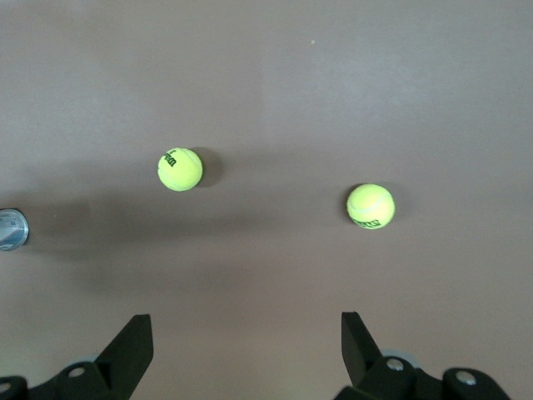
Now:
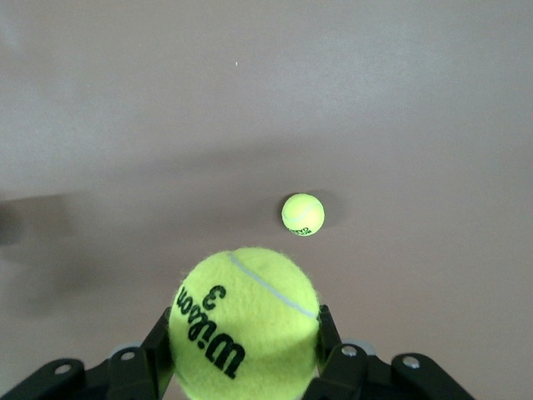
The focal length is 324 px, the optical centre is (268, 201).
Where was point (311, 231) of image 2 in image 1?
[380, 223]
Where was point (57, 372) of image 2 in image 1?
on the gripper
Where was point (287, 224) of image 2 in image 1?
[354, 215]
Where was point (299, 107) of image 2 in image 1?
[375, 92]
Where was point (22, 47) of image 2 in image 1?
[90, 14]
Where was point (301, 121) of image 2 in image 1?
[375, 107]
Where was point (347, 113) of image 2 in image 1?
[426, 101]
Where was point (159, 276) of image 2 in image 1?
[206, 262]
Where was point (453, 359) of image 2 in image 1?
[513, 375]
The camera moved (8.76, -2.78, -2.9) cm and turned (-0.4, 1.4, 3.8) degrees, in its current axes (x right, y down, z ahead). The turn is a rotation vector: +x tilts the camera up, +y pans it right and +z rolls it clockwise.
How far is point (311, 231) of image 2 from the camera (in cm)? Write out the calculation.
Match in image 1: (380, 223)
Lens distortion: small
Without the rotation = (380, 223) rotated by (0.4, -1.4, -3.8) degrees = (372, 213)
Shift in x = 372 - 311 = 61 px
Pixels from centre = 372 - 268 = 104 px
Depth = (focal length · move right - pixels from centre · move ahead) / shift = (324 · 8.76 - 104 · (-2.9)) / 61 = (2838.24 - (-301.6)) / 61 = 3139.84 / 61 = 51.5 cm
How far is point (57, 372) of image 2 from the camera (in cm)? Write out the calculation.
Match in image 1: it moves with the camera, so can't triangulate
Estimated depth ≈ 10.0 cm
